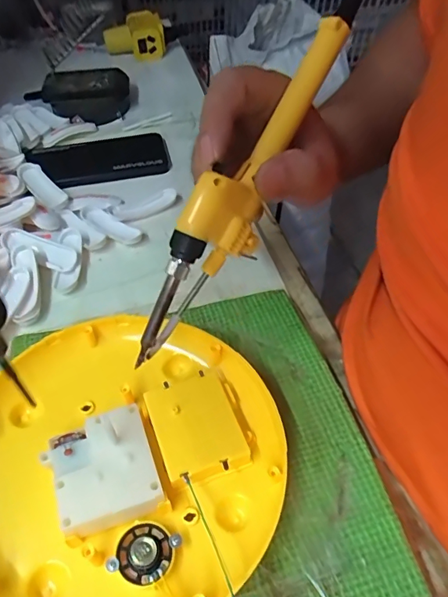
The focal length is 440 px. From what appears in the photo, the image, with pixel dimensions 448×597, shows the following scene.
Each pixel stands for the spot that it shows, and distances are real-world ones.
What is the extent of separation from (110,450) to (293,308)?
18.0 cm

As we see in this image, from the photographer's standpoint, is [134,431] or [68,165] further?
[68,165]

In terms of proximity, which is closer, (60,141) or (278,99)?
(278,99)

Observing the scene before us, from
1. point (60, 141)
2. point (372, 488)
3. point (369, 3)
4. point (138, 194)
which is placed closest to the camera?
point (372, 488)

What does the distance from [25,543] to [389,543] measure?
7.69 inches

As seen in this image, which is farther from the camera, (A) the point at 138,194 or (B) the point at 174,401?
(A) the point at 138,194

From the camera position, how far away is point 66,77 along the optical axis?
567 millimetres

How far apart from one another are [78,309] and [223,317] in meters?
0.123

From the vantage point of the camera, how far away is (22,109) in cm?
56.7

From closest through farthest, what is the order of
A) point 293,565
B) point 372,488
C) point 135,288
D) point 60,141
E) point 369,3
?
point 293,565 < point 372,488 < point 135,288 < point 60,141 < point 369,3

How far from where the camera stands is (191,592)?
0.204 metres

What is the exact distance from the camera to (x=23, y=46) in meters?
0.742

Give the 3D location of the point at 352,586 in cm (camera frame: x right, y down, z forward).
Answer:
(6.6, 14.9, 22.1)

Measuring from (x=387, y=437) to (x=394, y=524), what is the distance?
5.5cm

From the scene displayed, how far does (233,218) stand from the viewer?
240 mm

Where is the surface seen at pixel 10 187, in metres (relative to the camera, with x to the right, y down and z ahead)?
(-0.211, -0.108, 0.428)

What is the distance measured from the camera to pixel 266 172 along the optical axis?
238 millimetres

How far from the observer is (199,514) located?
0.763 ft

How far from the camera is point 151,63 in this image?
0.678 metres

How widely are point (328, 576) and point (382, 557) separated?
3.1cm

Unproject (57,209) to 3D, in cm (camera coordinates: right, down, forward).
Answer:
(-16.2, -8.6, 42.5)

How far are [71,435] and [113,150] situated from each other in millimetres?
371

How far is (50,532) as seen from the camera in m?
0.226
